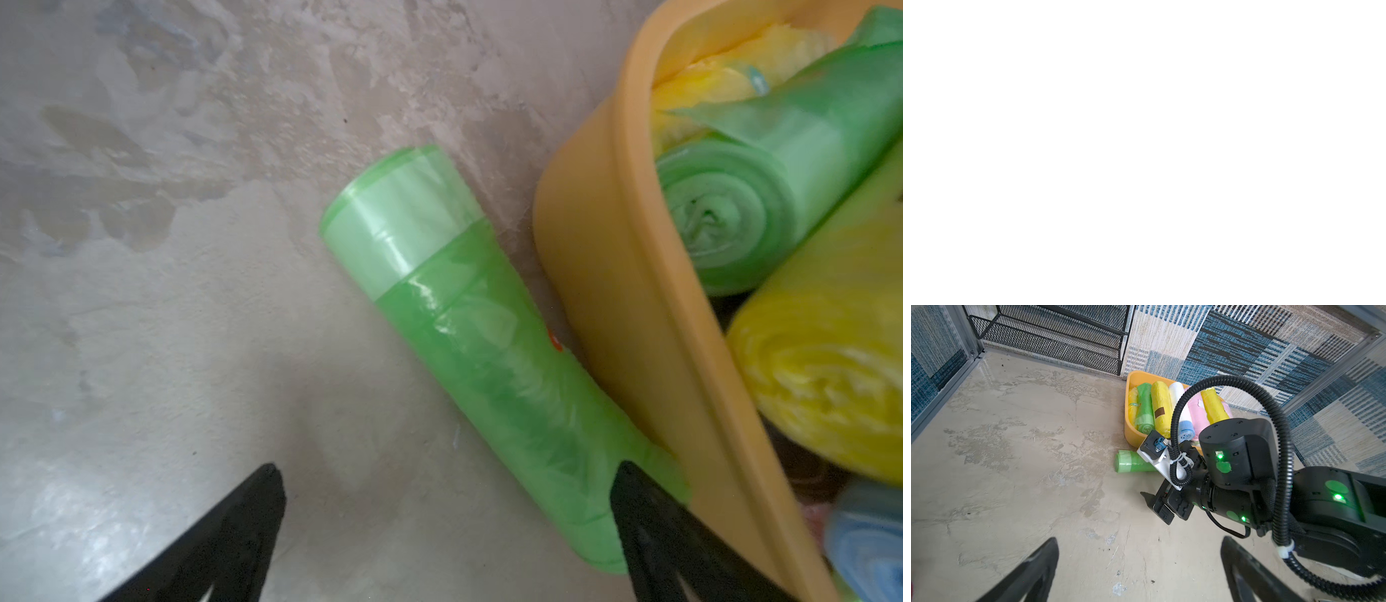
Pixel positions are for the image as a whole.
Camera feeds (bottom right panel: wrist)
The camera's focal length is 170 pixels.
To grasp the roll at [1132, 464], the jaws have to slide left.
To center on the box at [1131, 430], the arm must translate left.
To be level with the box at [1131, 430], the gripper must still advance 29.6 cm.
